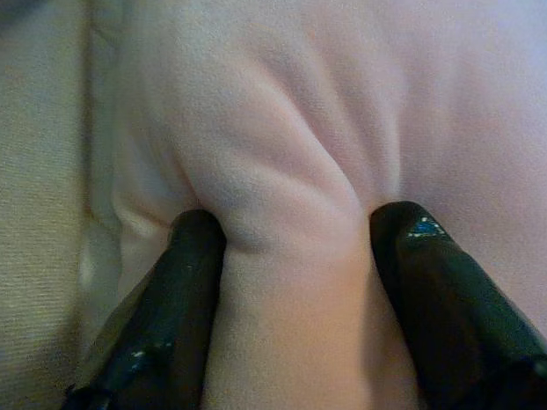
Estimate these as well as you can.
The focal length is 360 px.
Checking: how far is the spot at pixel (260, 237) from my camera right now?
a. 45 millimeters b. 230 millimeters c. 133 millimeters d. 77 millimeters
d
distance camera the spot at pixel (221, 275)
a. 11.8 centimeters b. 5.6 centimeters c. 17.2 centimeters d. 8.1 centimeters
d
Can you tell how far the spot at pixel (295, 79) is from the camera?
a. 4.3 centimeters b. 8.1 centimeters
b
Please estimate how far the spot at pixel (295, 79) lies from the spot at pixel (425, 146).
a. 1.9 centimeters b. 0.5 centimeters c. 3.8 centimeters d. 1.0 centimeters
c
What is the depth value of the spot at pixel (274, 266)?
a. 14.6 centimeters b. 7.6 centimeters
b
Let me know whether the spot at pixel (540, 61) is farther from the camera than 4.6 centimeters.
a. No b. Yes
b
